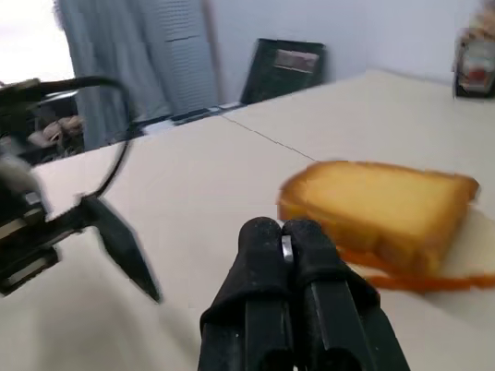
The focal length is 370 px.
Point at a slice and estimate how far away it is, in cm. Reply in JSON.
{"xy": [400, 214], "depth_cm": 25.3}
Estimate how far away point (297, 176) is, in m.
0.33
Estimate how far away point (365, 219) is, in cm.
25.4
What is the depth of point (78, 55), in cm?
121.3
